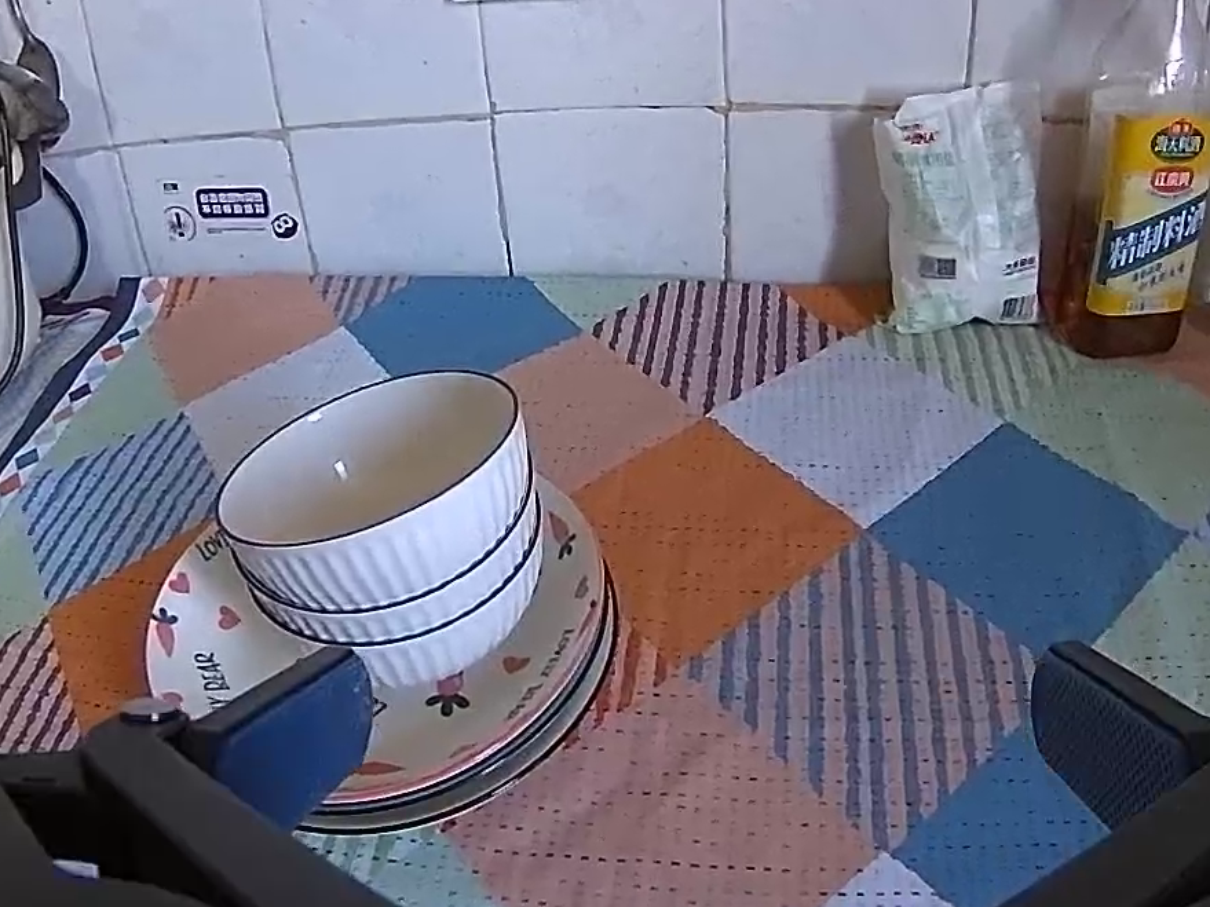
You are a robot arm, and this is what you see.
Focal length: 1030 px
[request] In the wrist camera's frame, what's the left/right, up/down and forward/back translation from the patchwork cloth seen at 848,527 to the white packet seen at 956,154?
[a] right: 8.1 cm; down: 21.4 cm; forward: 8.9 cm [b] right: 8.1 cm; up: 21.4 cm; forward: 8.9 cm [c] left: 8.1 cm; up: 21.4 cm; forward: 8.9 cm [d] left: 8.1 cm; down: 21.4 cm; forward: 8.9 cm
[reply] b
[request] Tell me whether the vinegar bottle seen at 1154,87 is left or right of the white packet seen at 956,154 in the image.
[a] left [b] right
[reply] b
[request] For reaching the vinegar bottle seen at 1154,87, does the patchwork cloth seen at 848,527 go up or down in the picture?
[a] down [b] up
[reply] b
